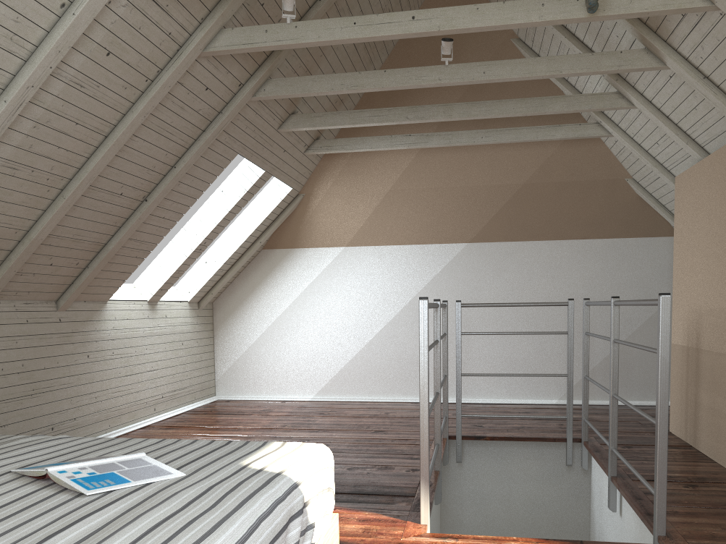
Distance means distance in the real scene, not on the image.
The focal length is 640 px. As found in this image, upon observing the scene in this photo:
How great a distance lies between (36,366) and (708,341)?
3477 mm

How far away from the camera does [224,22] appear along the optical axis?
2.80 m

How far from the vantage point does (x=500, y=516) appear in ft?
13.3

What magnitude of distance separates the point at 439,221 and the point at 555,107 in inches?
61.2

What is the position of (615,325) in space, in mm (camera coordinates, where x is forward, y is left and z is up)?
(2870, -1141, -244)

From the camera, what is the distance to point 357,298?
533 centimetres

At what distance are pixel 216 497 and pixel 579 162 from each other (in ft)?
13.8

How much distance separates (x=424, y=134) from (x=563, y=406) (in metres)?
2.30

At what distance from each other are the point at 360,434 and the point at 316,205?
81.0 inches

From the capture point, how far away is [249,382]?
17.9 ft

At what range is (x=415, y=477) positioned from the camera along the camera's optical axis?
285 cm

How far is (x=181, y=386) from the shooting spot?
16.0 feet

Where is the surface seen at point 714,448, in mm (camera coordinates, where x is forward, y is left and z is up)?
(3107, -1760, -882)

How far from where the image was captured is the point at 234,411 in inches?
189

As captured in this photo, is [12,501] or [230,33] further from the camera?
[230,33]

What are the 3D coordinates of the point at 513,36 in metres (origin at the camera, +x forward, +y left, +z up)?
(4.32, -0.97, 1.50)

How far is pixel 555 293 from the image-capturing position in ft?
16.6

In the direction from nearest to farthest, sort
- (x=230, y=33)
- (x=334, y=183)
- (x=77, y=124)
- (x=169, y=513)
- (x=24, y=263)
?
(x=169, y=513) → (x=77, y=124) → (x=230, y=33) → (x=24, y=263) → (x=334, y=183)

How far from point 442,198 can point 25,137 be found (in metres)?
3.17

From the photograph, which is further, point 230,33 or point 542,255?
point 542,255

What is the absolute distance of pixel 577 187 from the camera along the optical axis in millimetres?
4809

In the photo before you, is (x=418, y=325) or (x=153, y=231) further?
(x=418, y=325)

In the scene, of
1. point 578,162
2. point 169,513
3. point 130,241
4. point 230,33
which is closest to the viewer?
point 169,513
